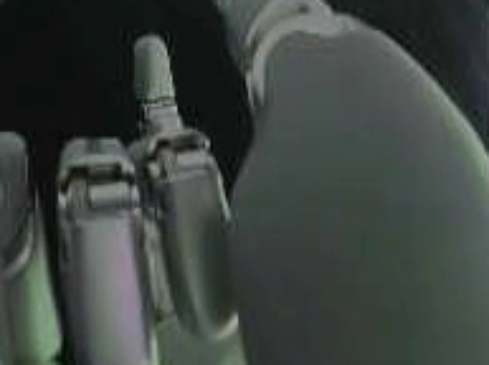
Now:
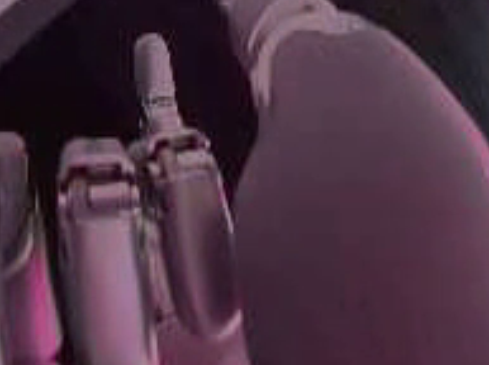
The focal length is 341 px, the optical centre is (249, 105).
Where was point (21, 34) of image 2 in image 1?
out of view
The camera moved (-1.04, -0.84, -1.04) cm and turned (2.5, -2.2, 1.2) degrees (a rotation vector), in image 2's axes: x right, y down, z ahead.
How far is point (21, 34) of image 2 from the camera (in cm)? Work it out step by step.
Match in image 1: out of view, so can't triangulate
Depth by eye ≈ 23.6 cm
